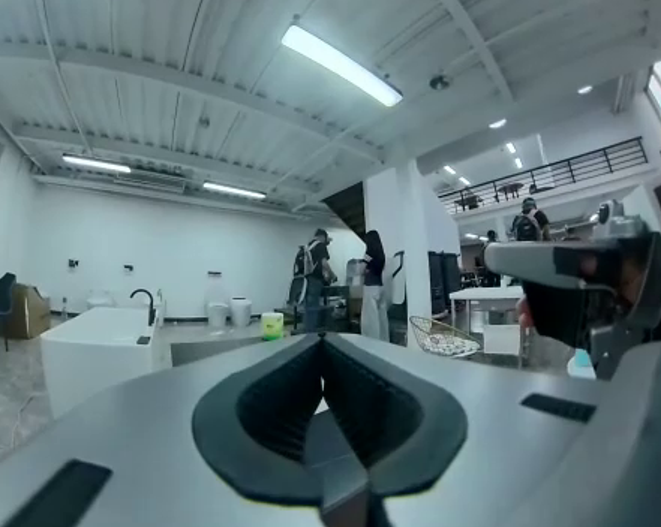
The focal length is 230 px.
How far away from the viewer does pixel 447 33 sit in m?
1.148

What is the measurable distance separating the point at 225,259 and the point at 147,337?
140.34 inches

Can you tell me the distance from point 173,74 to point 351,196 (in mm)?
3550

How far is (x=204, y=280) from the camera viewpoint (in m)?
4.334

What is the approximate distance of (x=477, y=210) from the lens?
5.396 metres

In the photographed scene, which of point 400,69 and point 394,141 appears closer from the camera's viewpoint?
point 400,69

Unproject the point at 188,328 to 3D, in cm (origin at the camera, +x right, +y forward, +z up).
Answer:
(-258.1, 371.6, -127.0)

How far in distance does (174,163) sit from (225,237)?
2.052 m

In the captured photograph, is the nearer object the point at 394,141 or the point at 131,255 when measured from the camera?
the point at 394,141

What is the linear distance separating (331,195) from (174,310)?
13.024 ft

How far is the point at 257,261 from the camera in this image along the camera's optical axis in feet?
16.591

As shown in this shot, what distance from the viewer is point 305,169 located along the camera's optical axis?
375.8 cm

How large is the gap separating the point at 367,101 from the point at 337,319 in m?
2.982

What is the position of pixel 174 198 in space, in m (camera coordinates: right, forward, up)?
(-3.034, 3.700, 1.190)

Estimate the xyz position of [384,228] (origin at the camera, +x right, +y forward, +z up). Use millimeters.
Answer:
(863, 3511, 551)

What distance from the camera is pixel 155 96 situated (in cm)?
161.7

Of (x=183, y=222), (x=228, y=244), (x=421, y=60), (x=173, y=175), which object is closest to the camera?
(x=421, y=60)

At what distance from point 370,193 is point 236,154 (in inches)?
90.25

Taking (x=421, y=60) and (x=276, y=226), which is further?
(x=276, y=226)

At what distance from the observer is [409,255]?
2790 millimetres

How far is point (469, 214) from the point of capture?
548.1 centimetres

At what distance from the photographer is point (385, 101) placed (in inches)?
66.17

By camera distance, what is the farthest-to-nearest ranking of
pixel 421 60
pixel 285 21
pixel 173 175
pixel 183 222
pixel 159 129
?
pixel 183 222
pixel 173 175
pixel 159 129
pixel 421 60
pixel 285 21
